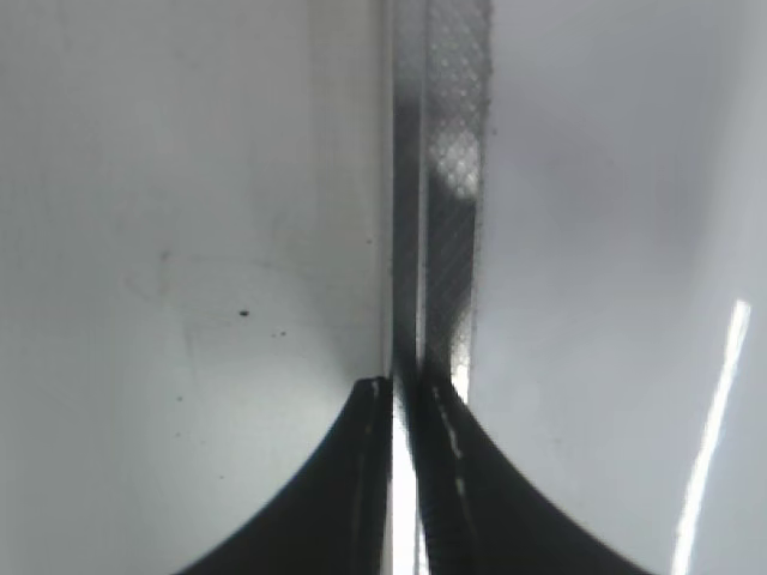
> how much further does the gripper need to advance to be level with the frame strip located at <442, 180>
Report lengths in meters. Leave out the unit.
0.008
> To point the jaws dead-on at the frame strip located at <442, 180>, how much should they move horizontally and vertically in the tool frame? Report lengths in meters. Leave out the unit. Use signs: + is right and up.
(0.009, 0.049)
